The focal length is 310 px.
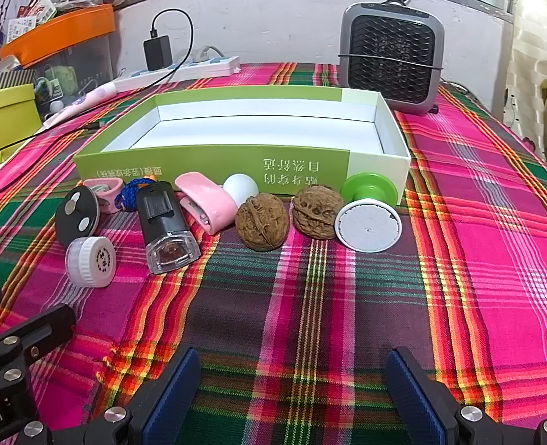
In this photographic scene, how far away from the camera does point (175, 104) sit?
0.315m

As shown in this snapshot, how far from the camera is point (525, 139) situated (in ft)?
1.784

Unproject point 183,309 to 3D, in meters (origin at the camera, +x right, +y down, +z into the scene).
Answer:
(-0.042, 0.040, 0.136)

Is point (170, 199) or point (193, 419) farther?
point (170, 199)

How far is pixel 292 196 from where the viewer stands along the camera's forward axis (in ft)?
0.654

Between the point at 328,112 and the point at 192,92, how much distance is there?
14.4cm

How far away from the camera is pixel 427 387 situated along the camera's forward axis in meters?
0.074

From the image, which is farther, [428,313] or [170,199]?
[170,199]

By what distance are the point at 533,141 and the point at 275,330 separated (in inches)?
30.44

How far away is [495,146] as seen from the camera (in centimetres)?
28.3

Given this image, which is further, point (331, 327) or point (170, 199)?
point (170, 199)

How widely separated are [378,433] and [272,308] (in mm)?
72

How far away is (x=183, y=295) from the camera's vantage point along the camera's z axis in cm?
14.3

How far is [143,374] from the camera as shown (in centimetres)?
11.1

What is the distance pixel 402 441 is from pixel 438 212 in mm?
147

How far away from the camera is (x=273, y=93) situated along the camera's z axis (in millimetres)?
299

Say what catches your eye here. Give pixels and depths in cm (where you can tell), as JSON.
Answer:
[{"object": "black charger", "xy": [158, 53], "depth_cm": 49.4}, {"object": "orange-lidded clear bin", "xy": [61, 45]}, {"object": "grey box-shaped fan heater", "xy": [392, 60], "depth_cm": 29.4}, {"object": "white plastered wall", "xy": [271, 30], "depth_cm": 58.5}]

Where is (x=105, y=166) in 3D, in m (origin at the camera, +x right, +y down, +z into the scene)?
(-0.122, -0.045, 0.201)
